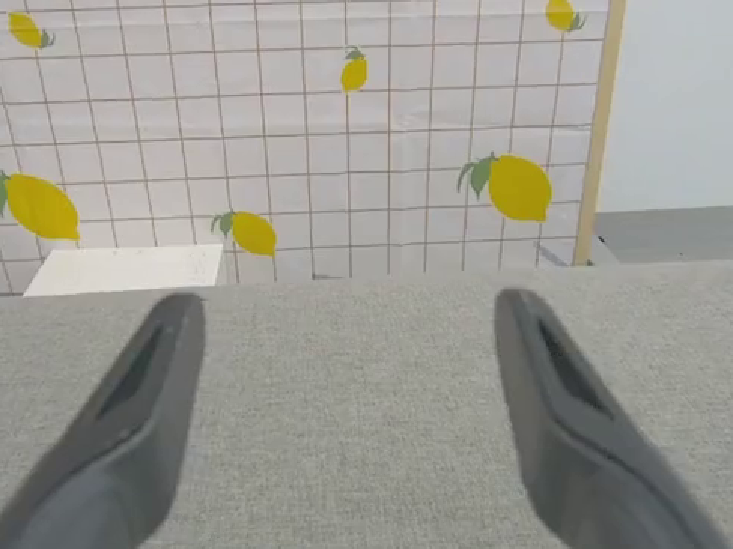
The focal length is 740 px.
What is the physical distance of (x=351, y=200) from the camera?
0.924 m

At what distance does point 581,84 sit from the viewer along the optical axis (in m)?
0.881

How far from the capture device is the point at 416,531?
0.810 feet

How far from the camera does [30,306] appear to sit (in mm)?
395

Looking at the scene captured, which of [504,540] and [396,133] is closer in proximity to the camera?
[504,540]

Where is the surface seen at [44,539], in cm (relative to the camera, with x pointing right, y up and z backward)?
(-3.0, -2.5, -6.6)

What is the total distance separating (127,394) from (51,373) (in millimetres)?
268

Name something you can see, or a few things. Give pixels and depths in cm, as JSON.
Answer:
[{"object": "lemon-patterned tiled wall", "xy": [33, 47], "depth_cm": 79.2}]

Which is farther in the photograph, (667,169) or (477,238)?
(667,169)

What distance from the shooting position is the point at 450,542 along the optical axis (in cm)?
24.4

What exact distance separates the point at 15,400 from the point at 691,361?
0.986ft

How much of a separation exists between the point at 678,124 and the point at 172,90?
74.1 centimetres

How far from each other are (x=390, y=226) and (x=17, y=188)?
1.534 feet

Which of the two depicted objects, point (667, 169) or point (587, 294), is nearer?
point (587, 294)

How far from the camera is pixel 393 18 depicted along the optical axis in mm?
821

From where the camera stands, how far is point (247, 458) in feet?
0.912

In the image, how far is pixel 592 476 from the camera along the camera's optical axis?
8.4cm

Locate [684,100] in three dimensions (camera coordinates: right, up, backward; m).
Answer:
(0.461, 0.256, -1.096)
